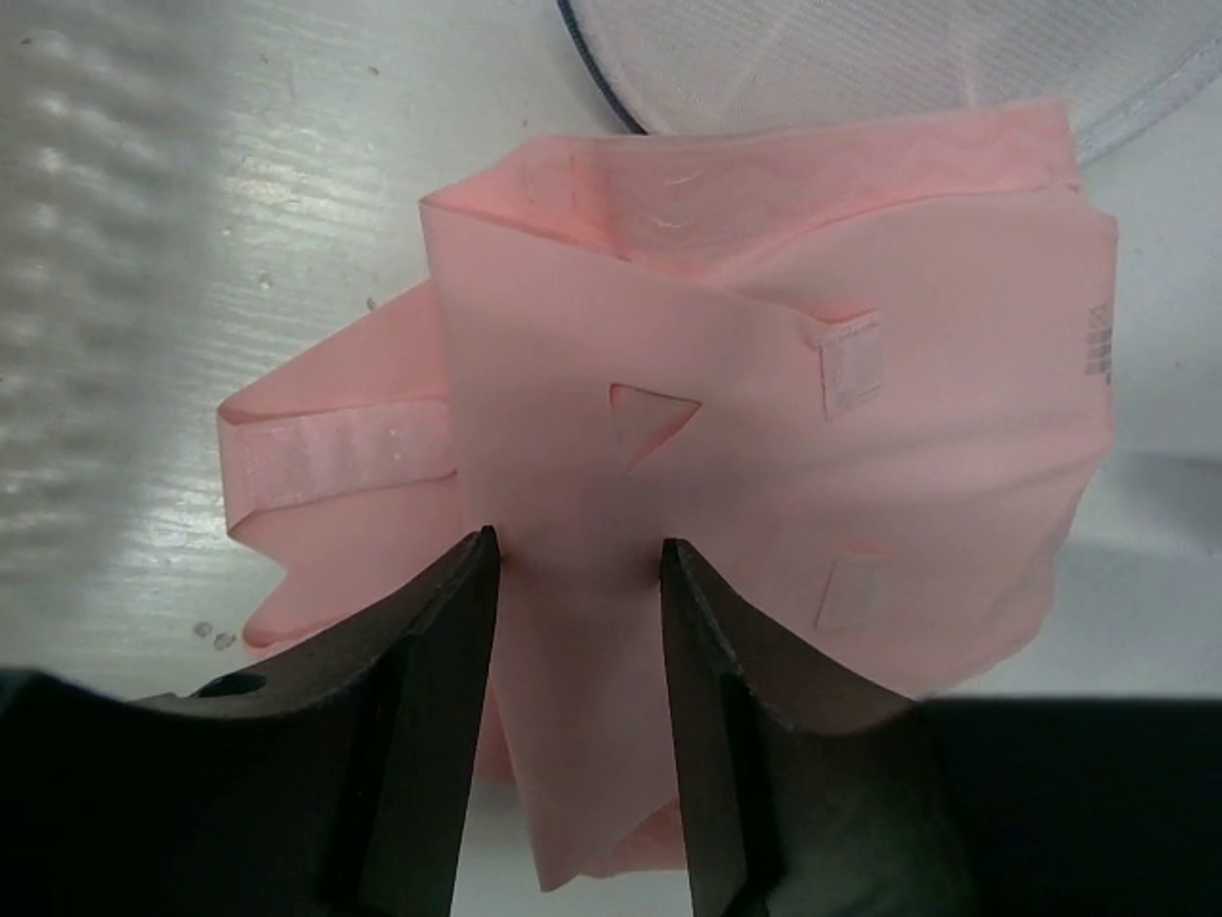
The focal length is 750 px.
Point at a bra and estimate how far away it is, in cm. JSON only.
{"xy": [764, 440], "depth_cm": 15.6}
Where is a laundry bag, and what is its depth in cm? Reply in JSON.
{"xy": [898, 58], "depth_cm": 19.1}
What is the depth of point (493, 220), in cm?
14.6
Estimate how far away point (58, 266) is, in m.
0.152
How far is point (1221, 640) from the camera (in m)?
0.265
